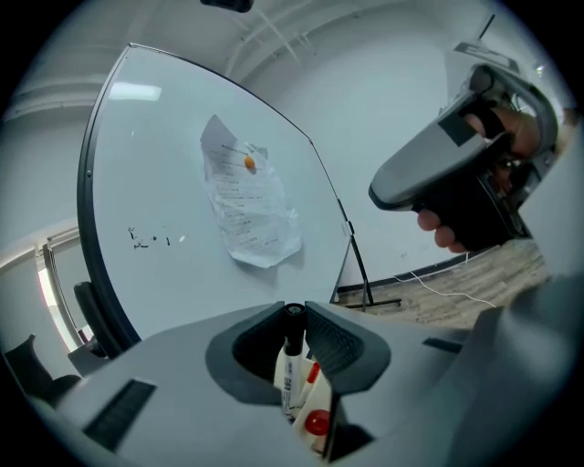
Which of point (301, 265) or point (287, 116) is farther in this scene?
point (287, 116)

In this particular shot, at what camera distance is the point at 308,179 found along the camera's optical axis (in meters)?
0.62

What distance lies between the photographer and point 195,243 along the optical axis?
15.5 centimetres

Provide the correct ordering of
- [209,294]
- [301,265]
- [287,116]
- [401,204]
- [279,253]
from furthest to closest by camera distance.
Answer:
1. [287,116]
2. [301,265]
3. [279,253]
4. [209,294]
5. [401,204]

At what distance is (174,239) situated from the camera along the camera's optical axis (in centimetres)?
13.4

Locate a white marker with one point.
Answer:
(288,365)

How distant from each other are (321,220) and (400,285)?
1.48 m

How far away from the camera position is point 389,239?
1.31 meters

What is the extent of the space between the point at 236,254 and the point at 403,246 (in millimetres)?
1663

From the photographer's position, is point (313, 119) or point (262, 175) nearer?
point (262, 175)

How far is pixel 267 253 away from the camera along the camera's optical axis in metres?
0.26

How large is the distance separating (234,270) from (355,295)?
1830 millimetres

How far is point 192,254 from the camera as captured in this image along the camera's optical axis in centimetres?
14.9

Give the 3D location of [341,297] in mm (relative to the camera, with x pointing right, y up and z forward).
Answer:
(652, -861, 1708)

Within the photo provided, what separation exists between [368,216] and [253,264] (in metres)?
1.44

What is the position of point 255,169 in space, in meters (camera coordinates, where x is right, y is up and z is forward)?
(-0.089, 0.152, 0.299)

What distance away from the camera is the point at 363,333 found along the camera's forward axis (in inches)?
2.24

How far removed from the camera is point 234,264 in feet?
0.63
